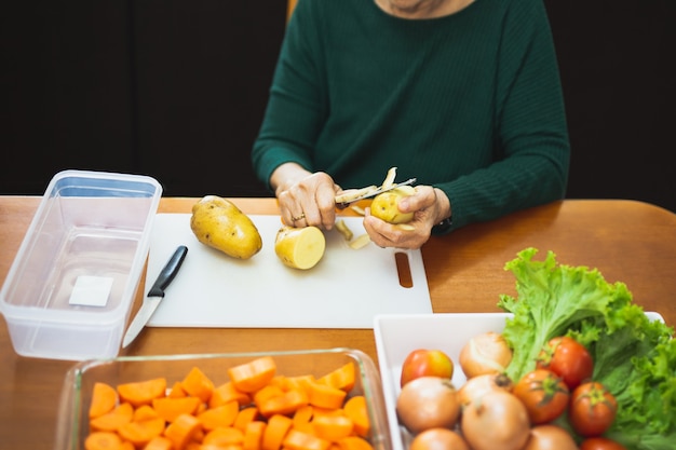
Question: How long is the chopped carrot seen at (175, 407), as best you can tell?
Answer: Along its longest axis, the chopped carrot seen at (175, 407) measures 0.06 metres.

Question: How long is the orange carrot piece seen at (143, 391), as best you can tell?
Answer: Along its longest axis, the orange carrot piece seen at (143, 391) measures 0.06 metres.

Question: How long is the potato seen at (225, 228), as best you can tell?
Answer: Along its longest axis, the potato seen at (225, 228) measures 0.12 metres.

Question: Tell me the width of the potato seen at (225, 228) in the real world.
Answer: The real width of the potato seen at (225, 228) is roughly 0.07 metres.

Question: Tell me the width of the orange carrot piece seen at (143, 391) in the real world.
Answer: The orange carrot piece seen at (143, 391) is approximately 0.03 metres in width.

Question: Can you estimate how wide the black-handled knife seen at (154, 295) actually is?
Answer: To fit around the black-handled knife seen at (154, 295), the fingers should spread 0.02 metres.

